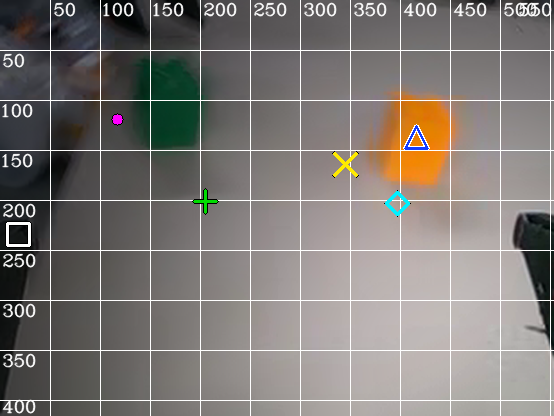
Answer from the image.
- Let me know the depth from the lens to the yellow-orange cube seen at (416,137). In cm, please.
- About 37.6 cm.
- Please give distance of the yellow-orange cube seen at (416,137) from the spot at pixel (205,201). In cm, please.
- About 11.9 cm.
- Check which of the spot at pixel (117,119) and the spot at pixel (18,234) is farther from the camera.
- The spot at pixel (117,119).
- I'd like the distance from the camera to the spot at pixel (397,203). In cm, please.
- About 36.9 cm.
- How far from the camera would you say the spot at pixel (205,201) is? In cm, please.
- About 33.8 cm.
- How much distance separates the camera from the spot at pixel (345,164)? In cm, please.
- About 39.4 cm.
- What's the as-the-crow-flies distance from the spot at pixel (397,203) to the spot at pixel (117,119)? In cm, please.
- About 15.9 cm.
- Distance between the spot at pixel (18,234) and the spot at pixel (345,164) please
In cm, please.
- About 30.6 cm.
